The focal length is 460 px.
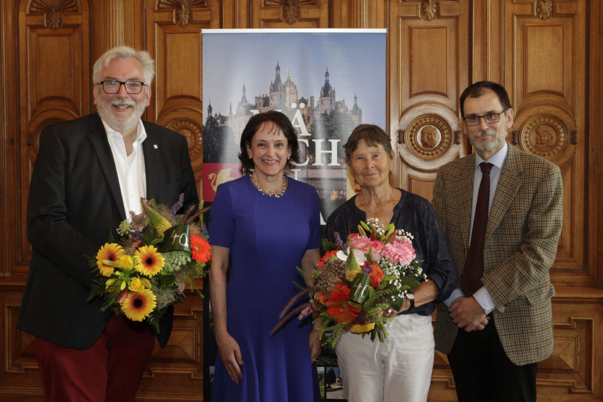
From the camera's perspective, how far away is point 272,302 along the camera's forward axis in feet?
7.55

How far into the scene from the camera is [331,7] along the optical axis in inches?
158

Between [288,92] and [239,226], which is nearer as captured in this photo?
[239,226]

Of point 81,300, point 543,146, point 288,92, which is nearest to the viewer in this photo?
point 81,300

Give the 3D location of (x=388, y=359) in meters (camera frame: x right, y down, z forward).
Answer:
(0.39, 0.71, 2.04)

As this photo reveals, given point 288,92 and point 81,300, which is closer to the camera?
point 81,300

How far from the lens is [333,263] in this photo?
5.98 feet

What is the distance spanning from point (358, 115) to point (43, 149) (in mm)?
2062

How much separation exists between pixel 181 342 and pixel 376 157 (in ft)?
9.14

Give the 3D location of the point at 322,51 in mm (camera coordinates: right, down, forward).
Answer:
(153, -1110, 3371)

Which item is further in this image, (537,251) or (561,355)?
(561,355)

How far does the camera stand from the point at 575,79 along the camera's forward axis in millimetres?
3904

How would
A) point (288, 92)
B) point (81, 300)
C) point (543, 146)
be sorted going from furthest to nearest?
point (543, 146) → point (288, 92) → point (81, 300)

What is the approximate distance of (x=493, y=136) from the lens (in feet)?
7.78

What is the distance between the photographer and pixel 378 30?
333 centimetres

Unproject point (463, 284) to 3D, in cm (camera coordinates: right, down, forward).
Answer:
(85, 44, 237)

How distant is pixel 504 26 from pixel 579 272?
2222mm

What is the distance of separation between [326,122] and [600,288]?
9.00 ft

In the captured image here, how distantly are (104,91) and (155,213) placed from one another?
824mm

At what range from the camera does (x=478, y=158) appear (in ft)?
8.15

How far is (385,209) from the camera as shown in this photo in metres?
2.22

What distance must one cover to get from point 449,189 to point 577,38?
2.44m

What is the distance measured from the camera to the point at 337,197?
3.39m
